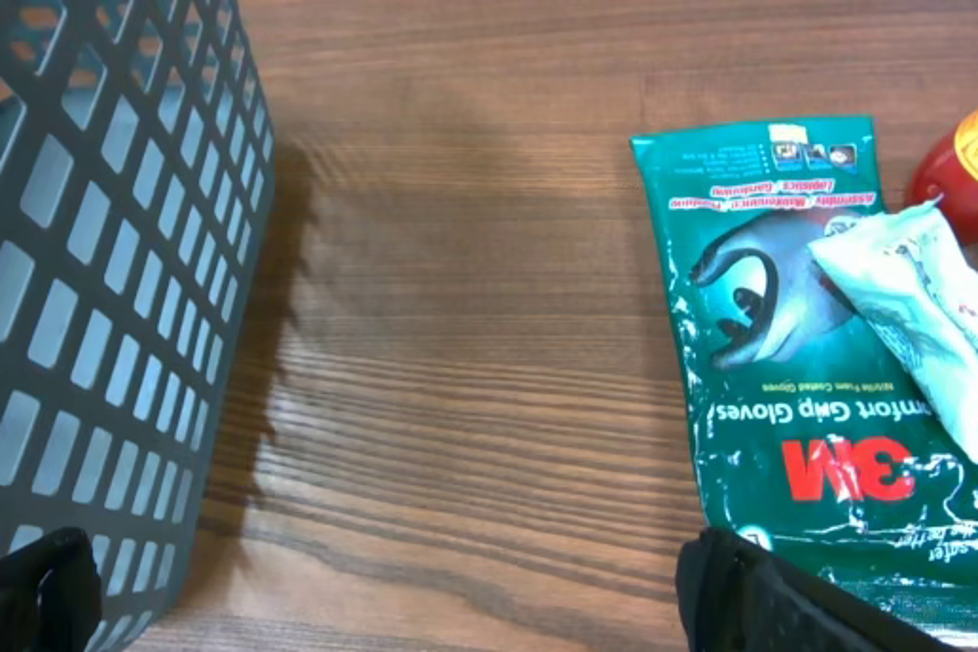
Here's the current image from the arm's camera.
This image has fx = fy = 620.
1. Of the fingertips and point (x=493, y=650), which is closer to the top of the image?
the fingertips
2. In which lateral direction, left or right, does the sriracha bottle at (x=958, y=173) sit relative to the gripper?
right
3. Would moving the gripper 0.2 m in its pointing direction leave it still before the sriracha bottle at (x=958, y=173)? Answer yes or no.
yes
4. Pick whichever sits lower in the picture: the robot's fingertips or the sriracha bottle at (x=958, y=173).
the robot's fingertips
